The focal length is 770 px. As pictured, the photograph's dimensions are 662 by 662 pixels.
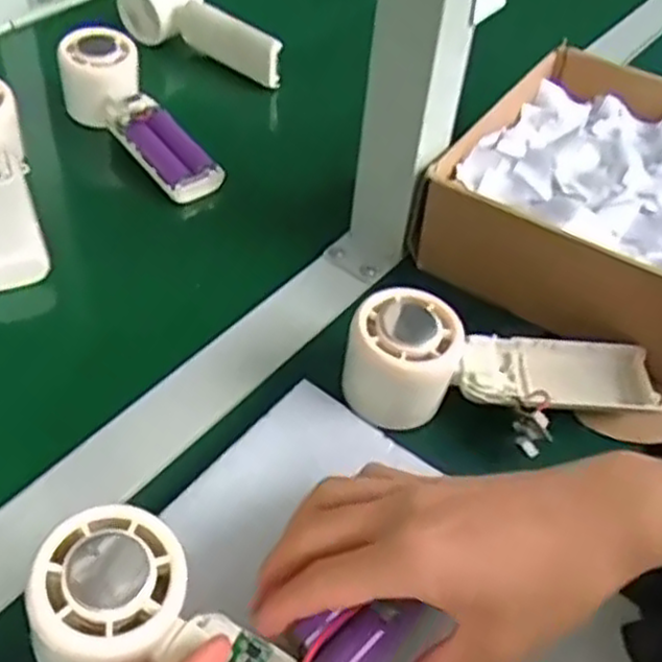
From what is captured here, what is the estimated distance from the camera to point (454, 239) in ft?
1.509

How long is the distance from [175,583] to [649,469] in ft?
0.625

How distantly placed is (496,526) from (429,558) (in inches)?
1.08

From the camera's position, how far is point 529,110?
1.745 feet

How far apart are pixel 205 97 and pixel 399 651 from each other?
523 mm

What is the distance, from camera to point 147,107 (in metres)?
0.564

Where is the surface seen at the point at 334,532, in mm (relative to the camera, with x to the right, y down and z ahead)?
(1, 79, 308)

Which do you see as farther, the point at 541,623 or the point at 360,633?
the point at 360,633

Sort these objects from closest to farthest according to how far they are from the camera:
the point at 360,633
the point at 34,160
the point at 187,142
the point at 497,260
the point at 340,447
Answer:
the point at 360,633 → the point at 340,447 → the point at 497,260 → the point at 187,142 → the point at 34,160

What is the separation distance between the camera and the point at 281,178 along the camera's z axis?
2.291 ft

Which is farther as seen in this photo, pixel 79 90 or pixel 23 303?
pixel 79 90

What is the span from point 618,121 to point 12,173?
1.335ft

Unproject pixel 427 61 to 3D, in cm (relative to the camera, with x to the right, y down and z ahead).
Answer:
(5.1, -14.1, 40.0)

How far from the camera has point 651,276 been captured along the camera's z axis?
40.2cm

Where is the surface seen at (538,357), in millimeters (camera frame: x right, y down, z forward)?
(115, 15, 431)

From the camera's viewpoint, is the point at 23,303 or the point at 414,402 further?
the point at 23,303

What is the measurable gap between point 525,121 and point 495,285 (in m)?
0.129

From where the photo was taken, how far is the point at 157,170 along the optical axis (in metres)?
0.532

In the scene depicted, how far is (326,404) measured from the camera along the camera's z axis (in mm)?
404

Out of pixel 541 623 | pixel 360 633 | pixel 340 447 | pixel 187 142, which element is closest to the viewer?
pixel 541 623

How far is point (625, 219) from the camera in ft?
1.493

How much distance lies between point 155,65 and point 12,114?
0.218 meters

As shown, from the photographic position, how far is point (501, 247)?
44.8 cm
